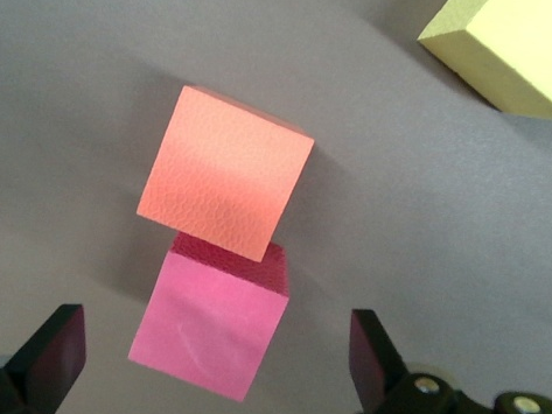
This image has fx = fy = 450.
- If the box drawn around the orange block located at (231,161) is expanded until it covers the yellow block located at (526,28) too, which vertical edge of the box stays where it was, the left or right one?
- Left.
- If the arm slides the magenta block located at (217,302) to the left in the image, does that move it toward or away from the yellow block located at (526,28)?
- Away from.
